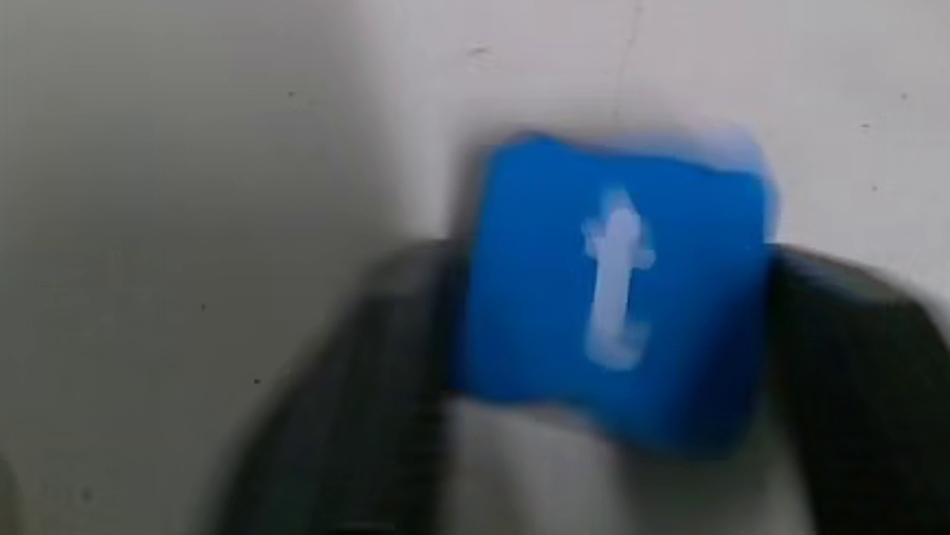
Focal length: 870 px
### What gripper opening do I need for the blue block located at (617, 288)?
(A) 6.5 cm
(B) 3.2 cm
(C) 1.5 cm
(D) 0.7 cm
B

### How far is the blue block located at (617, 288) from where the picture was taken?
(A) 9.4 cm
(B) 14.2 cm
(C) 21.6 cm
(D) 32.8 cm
A

